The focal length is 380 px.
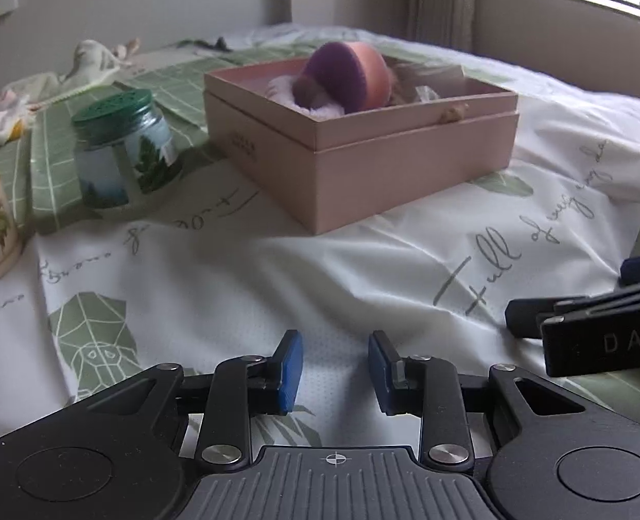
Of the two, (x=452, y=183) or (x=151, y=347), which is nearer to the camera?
(x=151, y=347)

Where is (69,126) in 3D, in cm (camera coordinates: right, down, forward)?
(-34.7, -17.9, 42.7)

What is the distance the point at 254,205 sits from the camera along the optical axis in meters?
0.250

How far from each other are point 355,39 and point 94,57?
2.131 feet

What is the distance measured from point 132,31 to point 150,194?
4.305 feet

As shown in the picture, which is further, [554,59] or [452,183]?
[554,59]

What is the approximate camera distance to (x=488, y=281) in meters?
0.187

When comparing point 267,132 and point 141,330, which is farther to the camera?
point 267,132

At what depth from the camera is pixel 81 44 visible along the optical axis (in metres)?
0.681

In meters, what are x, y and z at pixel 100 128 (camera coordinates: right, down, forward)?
(-0.145, -0.084, 0.214)

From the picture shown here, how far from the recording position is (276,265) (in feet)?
0.643

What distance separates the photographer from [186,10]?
1.187 metres

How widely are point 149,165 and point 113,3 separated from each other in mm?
1312

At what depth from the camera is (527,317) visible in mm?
147

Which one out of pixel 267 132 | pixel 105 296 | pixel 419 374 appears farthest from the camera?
pixel 267 132

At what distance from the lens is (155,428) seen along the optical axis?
6.7 cm

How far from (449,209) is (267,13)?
154.2 cm

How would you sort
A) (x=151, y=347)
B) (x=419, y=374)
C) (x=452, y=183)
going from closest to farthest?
(x=419, y=374) < (x=151, y=347) < (x=452, y=183)

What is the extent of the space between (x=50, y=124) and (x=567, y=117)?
686 mm

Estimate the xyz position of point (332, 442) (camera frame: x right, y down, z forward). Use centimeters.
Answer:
(0.4, 6.2, 12.2)

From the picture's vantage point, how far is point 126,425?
6.6cm

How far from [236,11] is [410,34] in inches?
34.78

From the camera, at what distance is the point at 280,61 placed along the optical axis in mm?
339
